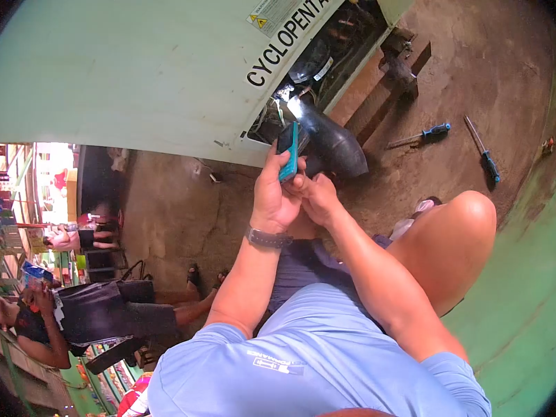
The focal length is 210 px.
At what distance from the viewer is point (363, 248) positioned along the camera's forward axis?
0.346 metres

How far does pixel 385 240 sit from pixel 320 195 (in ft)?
0.937

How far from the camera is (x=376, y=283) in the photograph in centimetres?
30.9

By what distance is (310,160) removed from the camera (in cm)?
44.2

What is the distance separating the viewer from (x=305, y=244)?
593 mm

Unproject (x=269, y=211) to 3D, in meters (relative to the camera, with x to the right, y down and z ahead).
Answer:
(-0.013, 0.005, 0.330)

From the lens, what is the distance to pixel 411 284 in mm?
280

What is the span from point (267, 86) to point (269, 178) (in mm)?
156

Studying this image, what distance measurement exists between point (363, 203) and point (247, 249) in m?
0.567

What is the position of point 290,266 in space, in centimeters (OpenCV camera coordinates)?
(3.4, 15.5, 56.1)

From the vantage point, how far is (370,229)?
747 mm

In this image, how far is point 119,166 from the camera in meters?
2.643

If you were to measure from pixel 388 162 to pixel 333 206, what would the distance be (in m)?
0.442

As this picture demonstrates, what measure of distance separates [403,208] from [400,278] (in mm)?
460

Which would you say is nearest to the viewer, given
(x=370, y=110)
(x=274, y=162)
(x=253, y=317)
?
(x=274, y=162)

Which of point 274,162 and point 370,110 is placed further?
point 370,110

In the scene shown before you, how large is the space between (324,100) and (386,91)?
155 millimetres

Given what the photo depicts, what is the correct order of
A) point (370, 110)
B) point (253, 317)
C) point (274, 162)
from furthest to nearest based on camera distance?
1. point (370, 110)
2. point (253, 317)
3. point (274, 162)

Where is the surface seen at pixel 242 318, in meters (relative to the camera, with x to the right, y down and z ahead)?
(-0.067, 0.205, 0.360)

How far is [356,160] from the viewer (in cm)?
38.3

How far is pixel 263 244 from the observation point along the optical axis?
342 millimetres
